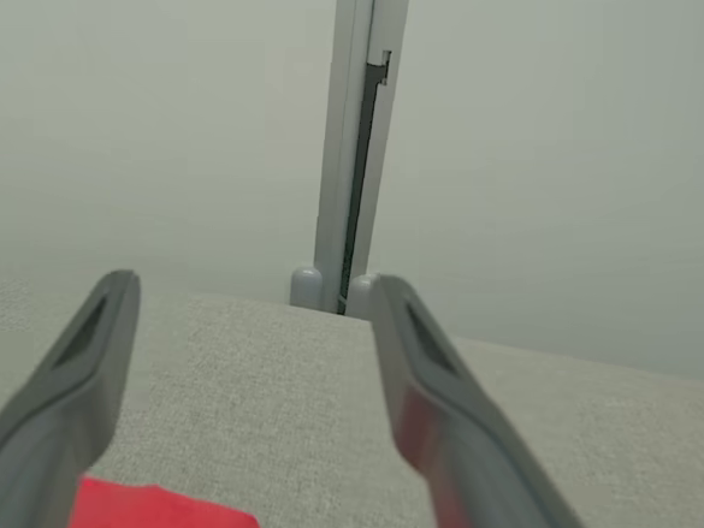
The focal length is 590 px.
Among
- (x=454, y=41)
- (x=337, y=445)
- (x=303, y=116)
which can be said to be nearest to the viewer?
(x=337, y=445)

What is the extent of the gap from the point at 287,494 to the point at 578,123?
1.544 ft

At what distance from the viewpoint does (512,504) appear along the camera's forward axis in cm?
7.0

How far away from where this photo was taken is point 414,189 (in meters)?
0.648

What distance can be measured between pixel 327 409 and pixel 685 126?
0.455 metres

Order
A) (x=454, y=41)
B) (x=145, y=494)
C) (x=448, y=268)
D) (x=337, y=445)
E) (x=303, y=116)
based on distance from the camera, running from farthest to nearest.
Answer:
(x=448, y=268), (x=303, y=116), (x=454, y=41), (x=337, y=445), (x=145, y=494)

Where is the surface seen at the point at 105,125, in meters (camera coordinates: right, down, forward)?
(-0.292, -0.165, 0.659)

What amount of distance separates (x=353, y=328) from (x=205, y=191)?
1.102 feet

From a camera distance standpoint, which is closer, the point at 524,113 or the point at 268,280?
the point at 524,113

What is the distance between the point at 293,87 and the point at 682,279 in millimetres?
446

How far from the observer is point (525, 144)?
2.000ft

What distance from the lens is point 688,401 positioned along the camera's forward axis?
395mm

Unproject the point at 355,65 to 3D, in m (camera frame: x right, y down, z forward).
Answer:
(0.001, -0.201, 0.598)

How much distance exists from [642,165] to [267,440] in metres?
0.477

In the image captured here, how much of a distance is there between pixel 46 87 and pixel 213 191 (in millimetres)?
235

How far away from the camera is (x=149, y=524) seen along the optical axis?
0.705 feet

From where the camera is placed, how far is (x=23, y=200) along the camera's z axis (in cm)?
72.6

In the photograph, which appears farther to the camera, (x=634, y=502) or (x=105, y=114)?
(x=105, y=114)

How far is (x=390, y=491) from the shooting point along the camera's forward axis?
0.920ft

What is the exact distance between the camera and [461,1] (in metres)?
0.557

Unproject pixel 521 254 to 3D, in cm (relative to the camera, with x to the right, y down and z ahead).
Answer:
(17.7, -1.1, 66.4)

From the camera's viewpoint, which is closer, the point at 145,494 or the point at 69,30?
the point at 145,494

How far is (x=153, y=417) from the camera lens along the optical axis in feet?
0.971
